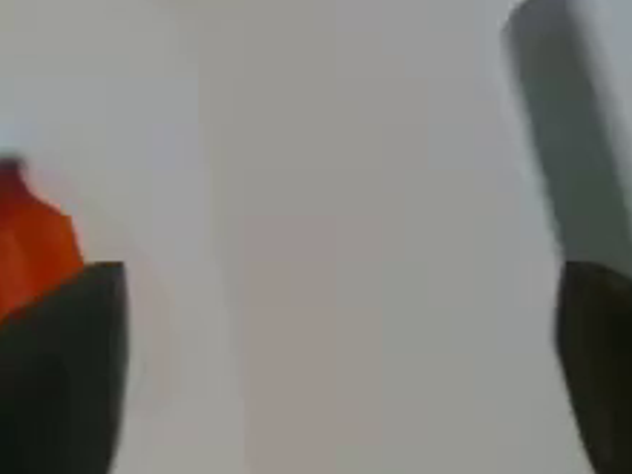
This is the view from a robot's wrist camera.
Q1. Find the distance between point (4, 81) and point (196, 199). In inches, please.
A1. 4

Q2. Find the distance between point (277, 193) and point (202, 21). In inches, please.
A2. 3

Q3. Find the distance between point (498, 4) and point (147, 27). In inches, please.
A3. 7

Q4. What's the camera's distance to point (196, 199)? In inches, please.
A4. 15

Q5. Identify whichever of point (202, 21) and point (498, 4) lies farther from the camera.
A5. point (202, 21)

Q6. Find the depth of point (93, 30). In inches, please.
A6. 15

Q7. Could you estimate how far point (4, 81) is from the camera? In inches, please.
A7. 14

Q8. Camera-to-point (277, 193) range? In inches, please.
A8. 15

